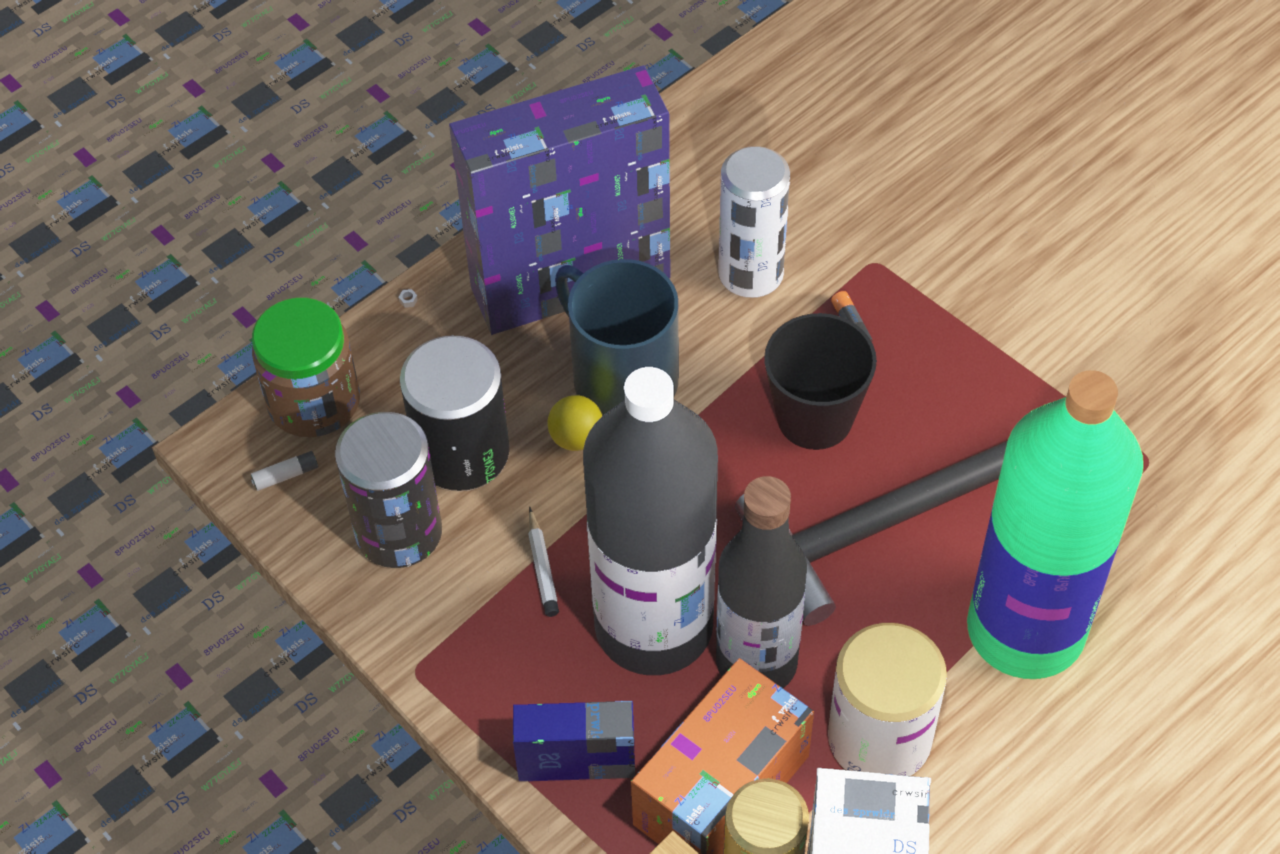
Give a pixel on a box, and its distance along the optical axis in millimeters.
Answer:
(720, 758), 1482 millimeters

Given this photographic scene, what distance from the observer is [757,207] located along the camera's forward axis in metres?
1.682

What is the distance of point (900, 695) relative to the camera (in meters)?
1.468

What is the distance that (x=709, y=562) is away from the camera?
4.952 feet

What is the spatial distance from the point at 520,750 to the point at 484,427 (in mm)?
251

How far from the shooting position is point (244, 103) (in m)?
2.966

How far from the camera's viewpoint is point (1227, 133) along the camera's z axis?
6.139ft

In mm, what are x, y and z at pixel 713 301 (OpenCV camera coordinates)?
(60, -102, 1784)

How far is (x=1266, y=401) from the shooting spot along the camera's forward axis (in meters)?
1.723

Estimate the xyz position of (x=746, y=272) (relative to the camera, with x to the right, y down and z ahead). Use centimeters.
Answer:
(8.5, -12.3, 175.2)

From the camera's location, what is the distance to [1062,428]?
1378 millimetres

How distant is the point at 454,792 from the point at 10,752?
1.643 ft

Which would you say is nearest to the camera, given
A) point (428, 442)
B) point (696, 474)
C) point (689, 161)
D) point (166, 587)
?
point (696, 474)

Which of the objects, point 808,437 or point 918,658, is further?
point 808,437

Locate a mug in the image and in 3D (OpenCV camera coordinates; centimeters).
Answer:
(619, 318), at (-1.6, -8.6, 174.0)

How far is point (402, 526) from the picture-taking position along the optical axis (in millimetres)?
1600

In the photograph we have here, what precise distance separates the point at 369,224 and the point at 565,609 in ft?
4.313

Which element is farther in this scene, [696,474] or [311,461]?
[311,461]

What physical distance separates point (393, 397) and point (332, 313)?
103 mm
